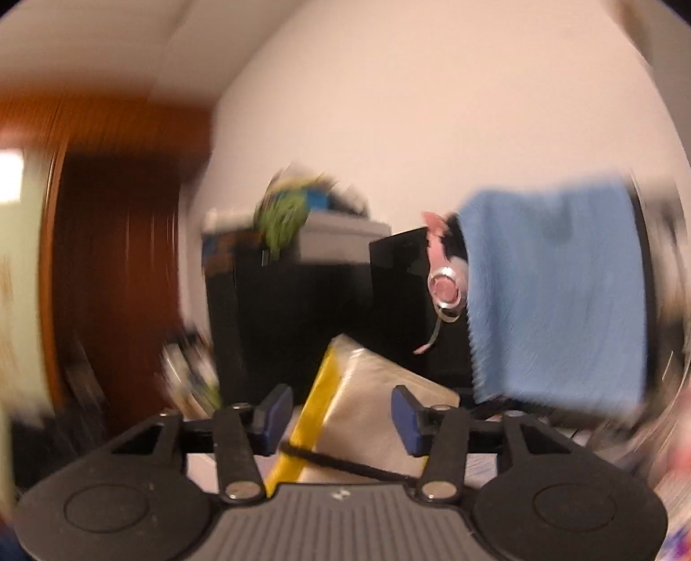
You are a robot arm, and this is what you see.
distance camera to the spot at (x=181, y=145) (m)	1.76
the spot at (x=112, y=417) distance from lens (m)	1.75
camera range to the spot at (x=91, y=405) (m)	1.65
depth to the spot at (x=106, y=79) (m)	1.36
the spot at (x=128, y=194) z-depth (m)	2.01
the spot at (x=433, y=43) z-depth (m)	0.78
distance between the spot at (x=440, y=351) and the spot at (x=91, y=405) (m)	2.26
sensor-to-spot at (x=440, y=351) distance (m)	0.64
